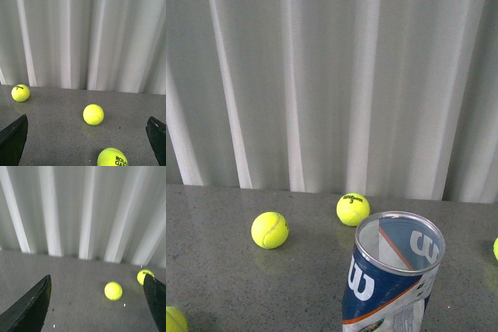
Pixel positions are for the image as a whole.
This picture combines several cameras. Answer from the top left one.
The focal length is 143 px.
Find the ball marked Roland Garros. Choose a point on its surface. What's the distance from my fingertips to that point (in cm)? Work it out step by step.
Where the fingertips would meet: pixel (84, 119), depth ≈ 10.0 cm
Ball marked Roland Garros: pixel (113, 161), depth ≈ 29.5 cm
Ahead = object depth - fingertip depth = 29.5 - 10.0 = 19.5 cm
Right of the fingertips ≈ 7.6 cm
Down from the fingertips ≈ 13.1 cm
Distance = √(ahead² + right² + down²) = √(19.5² + 7.6² + 13.1²) = 24.7 cm
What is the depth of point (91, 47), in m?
0.580
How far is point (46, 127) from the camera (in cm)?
46.6
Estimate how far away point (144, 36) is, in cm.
53.2
